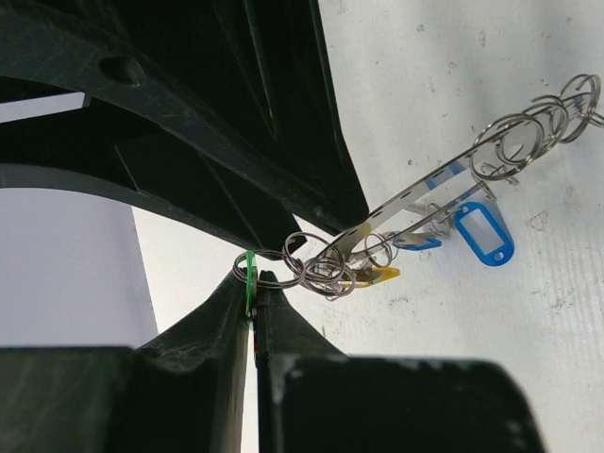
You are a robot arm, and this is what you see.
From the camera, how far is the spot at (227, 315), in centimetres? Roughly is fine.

Depth: 10 centimetres.

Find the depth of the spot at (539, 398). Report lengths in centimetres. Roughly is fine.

Its depth is about 28 centimetres.

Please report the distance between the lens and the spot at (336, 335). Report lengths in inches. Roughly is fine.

Approximately 15 inches.

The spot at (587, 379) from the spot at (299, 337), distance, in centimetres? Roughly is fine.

Best guess: 26 centimetres.

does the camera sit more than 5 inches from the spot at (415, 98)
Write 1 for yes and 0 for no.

1

